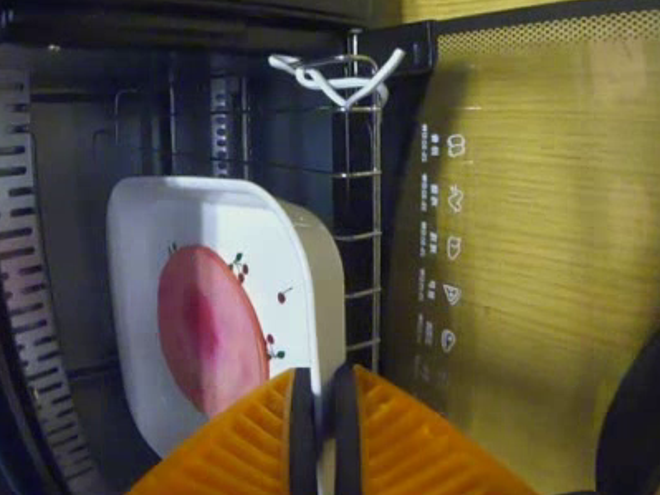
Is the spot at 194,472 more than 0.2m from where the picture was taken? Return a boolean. False
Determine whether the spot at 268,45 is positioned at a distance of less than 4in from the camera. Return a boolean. False
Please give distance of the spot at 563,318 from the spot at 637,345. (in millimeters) 30mm
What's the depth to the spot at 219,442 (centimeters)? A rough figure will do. 11cm
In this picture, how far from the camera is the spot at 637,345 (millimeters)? 149mm
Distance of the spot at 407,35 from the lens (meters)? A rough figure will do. 0.18m
